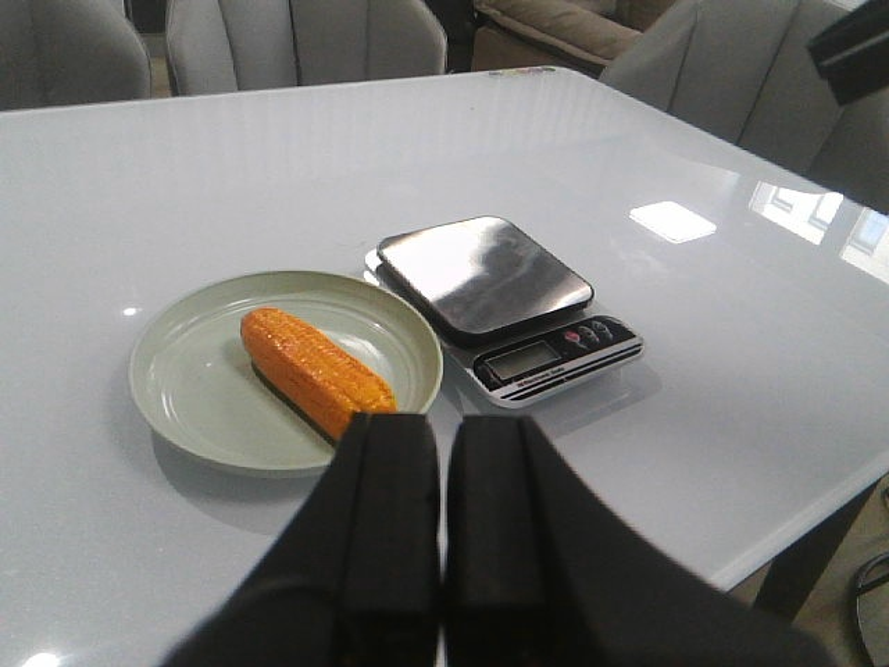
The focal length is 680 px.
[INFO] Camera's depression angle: 38°
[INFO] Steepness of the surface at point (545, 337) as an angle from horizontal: 4°
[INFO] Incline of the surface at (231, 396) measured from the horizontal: 3°
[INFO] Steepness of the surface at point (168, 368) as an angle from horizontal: 24°
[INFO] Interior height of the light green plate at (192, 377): 2.0 cm
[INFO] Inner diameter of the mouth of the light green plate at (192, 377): 18.4 cm
